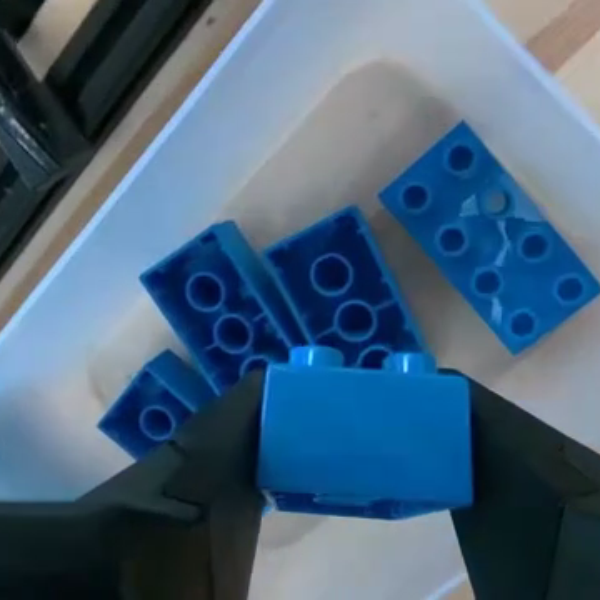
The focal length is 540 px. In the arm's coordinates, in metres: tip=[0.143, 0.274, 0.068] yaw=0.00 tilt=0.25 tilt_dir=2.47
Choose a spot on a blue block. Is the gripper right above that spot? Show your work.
Blue block: pixel (364, 425)
Going straight down, the gripper lands at: (355, 398)
Offset right in the image ≈ 0.004 m
Offset up in the image ≈ 0.005 m (as if seen from straight overhead; perspective puts the point's pixel below the landing spot)
Image right, in the arm's axes = (cos(yaw), sin(yaw)) = (cos(0.00), sin(0.00)) = (1.000, 0.000)
Image up, in the arm's axes = (-sin(yaw), cos(yaw)) = (0.000, 1.000)
Move = offset right × image right + offset up × image up = 0.004 × (1.000, 0.000) + 0.005 × (0.000, 1.000) = (0.004, 0.005) m
New position = tip + move = (0.143, 0.274) + (0.004, 0.005) = (0.147, 0.279) m
Length of the move = √(0.004² + 0.005²) = 0.006 m
Lined up (within 0.02 m)? 0.006 < 0.02, so yes
